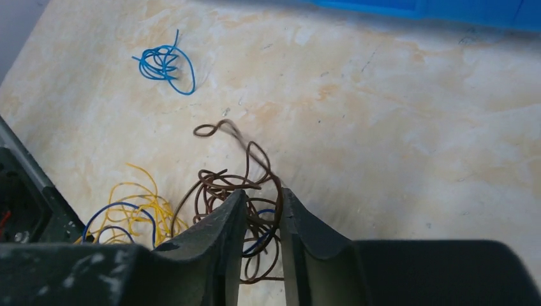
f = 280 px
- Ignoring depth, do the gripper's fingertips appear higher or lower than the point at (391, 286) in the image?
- higher
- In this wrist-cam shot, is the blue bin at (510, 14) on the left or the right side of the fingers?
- right
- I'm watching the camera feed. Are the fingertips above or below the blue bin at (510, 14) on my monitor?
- below
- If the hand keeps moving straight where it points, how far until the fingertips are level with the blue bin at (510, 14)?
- roughly 5.0 centimeters
